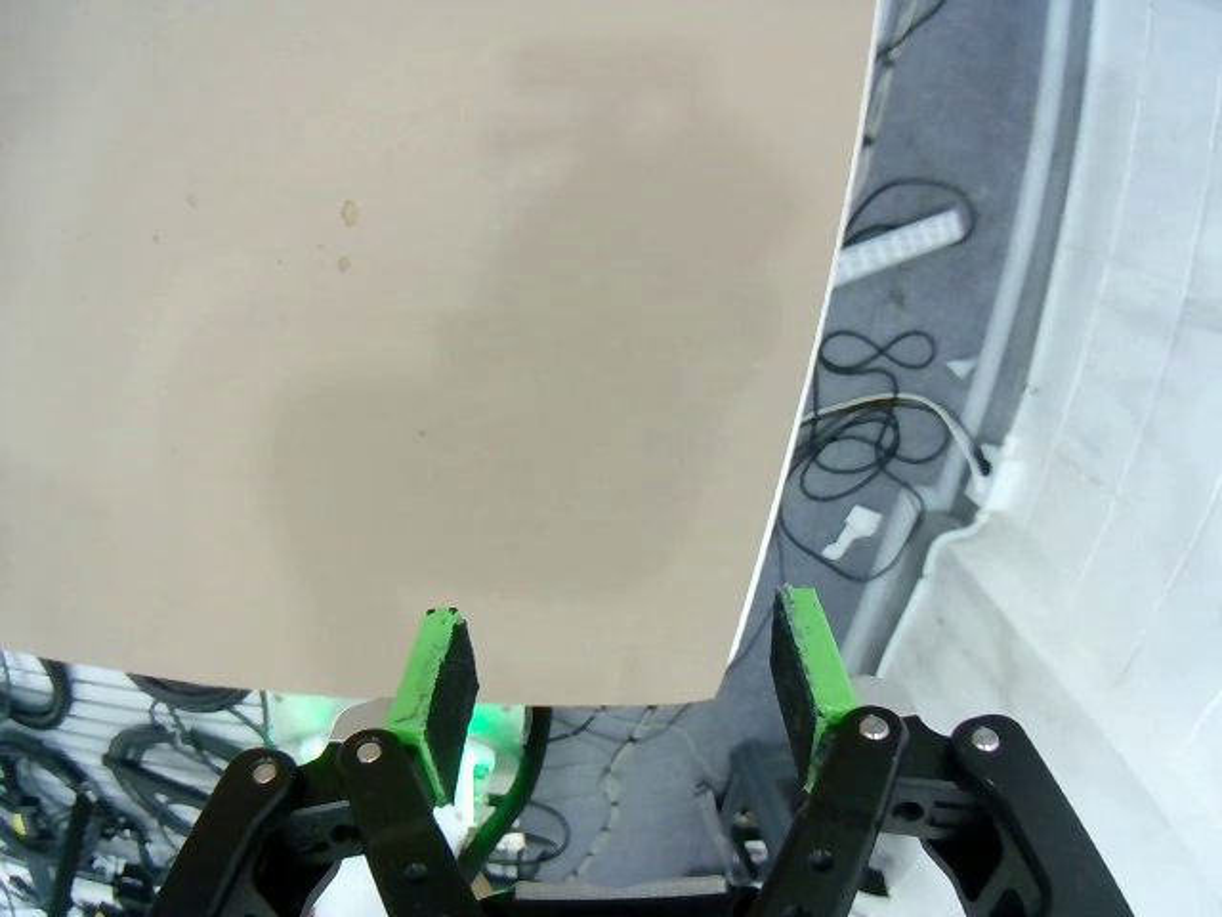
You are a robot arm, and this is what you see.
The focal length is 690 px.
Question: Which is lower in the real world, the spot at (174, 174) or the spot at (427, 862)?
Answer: The spot at (174, 174)

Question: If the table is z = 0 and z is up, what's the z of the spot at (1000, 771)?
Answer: 25.9 cm

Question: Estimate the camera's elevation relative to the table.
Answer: 30.4 cm

